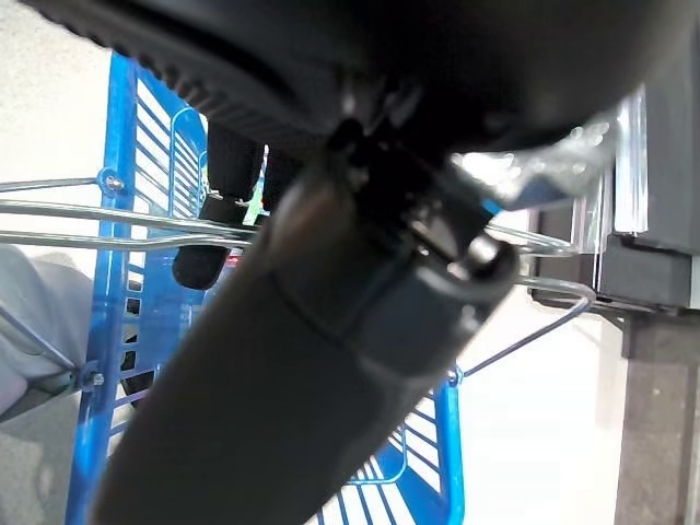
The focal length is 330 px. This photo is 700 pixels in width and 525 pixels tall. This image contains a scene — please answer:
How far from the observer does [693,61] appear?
0.66 m

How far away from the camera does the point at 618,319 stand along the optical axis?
789 millimetres

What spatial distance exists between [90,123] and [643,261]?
2.936ft

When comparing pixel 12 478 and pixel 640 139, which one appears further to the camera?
pixel 640 139

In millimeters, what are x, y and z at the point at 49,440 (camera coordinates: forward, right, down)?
(372, -352, 187)

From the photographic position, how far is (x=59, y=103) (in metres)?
0.40

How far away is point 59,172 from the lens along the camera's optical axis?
1.293 ft

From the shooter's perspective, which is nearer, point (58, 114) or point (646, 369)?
point (58, 114)

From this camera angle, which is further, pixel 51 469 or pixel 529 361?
pixel 529 361

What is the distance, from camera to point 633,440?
0.76 meters

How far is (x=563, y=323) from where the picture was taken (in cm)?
70.1

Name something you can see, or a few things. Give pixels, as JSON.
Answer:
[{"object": "blue basket wall", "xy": [121, 130]}, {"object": "thin wire handle", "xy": [100, 212]}]

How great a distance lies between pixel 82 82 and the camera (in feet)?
1.34

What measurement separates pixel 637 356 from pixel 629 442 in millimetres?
205

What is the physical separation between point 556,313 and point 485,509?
1.354 ft

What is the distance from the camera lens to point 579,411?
717 mm

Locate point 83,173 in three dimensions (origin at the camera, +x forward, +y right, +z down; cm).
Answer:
(40.4, -33.5, -13.2)

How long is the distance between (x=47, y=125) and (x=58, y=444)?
383 mm
